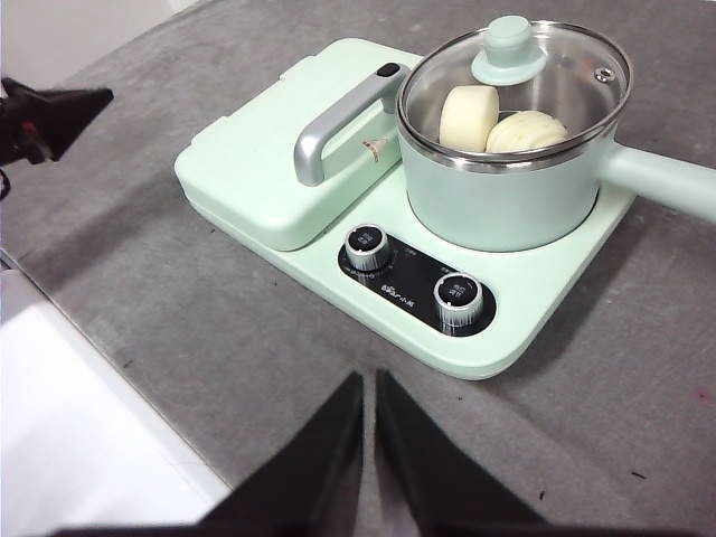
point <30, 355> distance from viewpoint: 46 centimetres.
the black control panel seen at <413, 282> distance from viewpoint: 37 centimetres.
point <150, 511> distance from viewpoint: 36 centimetres.
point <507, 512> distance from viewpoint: 7 centimetres.
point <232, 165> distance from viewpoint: 45 centimetres.
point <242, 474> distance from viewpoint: 36 centimetres.
